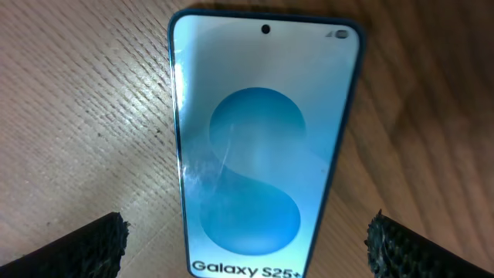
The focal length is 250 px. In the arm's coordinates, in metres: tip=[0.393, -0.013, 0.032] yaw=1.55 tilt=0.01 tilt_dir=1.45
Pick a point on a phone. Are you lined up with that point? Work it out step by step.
Phone: at (266, 66)
Going straight down, the gripper lands at: (246, 177)
Gap right in the image ≈ 0.008 m
Gap up in the image ≈ 0.054 m
Image right, in the arm's axes = (cos(yaw), sin(yaw)) = (cos(1.55), sin(1.55)) = (0.021, 1.000)
Image up, in the arm's axes = (-sin(yaw), cos(yaw)) = (-1.000, 0.021)
Move = gap right * image right + gap up * image up = 0.008 * (0.021, 1.000) + 0.054 * (-1.000, 0.021) = (-0.054, 0.009) m
New position = tip + move = (0.393, -0.013) + (-0.054, 0.009) = (0.339, -0.004) m
Distance to move = sqrt((-0.054)^2 + 0.009^2) = 0.055 m
Lined up (within 0.02 m)? 0.055 >= 0.02, so no
